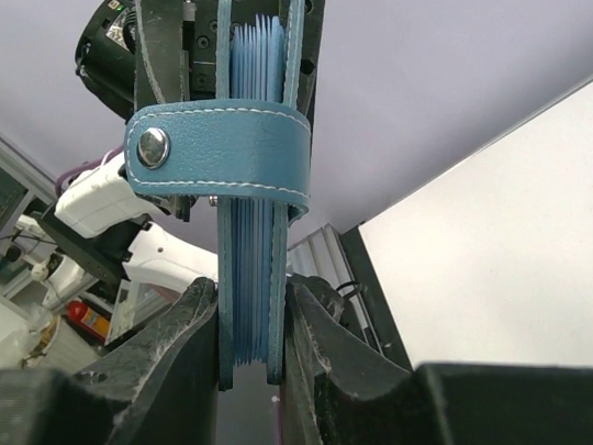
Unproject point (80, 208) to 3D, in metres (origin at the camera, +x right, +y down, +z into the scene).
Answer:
(-0.227, -0.015, 0.482)

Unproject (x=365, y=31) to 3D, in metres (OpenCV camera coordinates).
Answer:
(0.095, -0.270, 0.683)

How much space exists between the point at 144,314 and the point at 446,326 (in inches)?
28.14

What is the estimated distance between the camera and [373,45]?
0.696 meters

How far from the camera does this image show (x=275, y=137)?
0.119 metres

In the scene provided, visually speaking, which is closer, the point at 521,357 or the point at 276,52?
the point at 276,52

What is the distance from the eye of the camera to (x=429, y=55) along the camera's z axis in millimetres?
714

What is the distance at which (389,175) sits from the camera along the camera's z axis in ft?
2.664

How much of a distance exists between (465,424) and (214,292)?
0.101 meters

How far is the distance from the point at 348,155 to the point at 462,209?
0.654 ft

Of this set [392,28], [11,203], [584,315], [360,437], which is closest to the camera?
[360,437]

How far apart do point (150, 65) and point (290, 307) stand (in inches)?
5.24

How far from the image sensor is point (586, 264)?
1.717ft

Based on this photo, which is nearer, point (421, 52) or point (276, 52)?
point (276, 52)

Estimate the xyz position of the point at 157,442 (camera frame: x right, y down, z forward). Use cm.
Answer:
(-1.8, 2.8, 5.8)

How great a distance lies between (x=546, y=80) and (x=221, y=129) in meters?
0.784

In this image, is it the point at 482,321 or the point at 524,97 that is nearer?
the point at 482,321

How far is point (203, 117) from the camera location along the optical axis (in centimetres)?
11.6

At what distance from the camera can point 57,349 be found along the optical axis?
2.462m

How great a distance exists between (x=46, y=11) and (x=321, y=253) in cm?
53.3

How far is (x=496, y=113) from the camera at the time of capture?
0.779 meters

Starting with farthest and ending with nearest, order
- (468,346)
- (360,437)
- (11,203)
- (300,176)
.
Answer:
(11,203) → (468,346) → (300,176) → (360,437)

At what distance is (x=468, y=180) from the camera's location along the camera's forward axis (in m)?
0.719
